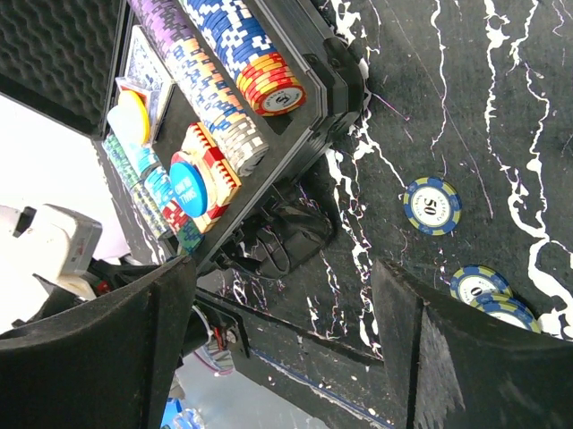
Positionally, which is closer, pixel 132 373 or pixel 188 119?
pixel 132 373

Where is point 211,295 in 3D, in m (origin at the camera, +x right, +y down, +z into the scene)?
(-0.107, 0.117, 0.564)

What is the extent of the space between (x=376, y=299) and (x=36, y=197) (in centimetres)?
74.2

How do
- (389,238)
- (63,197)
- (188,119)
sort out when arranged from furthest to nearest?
1. (63,197)
2. (188,119)
3. (389,238)

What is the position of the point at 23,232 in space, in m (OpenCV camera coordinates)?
(-0.182, 0.013, 0.274)

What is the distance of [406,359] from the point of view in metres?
0.099

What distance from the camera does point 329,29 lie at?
0.826ft

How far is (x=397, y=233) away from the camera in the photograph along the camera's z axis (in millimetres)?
281

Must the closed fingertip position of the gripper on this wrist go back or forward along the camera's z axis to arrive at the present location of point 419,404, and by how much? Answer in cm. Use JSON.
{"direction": "back", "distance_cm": 5.9}

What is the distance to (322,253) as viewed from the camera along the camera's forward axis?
35.1 centimetres

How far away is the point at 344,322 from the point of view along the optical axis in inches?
14.22

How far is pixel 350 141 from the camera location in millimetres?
284

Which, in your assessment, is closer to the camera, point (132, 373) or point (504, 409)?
point (504, 409)

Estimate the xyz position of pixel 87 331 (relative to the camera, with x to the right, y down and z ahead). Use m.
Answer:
(-0.040, 0.023, 0.078)

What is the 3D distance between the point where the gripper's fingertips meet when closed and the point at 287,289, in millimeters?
269

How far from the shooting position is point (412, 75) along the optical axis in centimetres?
23.3

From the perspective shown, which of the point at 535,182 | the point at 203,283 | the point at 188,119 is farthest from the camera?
the point at 203,283

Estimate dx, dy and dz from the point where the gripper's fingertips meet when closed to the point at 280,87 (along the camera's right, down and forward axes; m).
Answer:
(-0.001, -0.096, 0.086)

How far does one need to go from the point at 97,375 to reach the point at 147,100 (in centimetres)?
31.3

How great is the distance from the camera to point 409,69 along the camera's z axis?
232 mm

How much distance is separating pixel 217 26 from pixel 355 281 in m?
0.222

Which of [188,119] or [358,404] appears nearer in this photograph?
[188,119]

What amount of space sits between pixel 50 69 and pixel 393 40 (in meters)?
0.405

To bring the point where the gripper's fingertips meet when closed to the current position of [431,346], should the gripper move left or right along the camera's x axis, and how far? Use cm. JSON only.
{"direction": "right", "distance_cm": 3.3}

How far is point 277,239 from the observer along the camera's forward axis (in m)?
0.350

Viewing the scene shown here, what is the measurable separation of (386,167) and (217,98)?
129mm

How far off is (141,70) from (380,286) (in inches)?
12.46
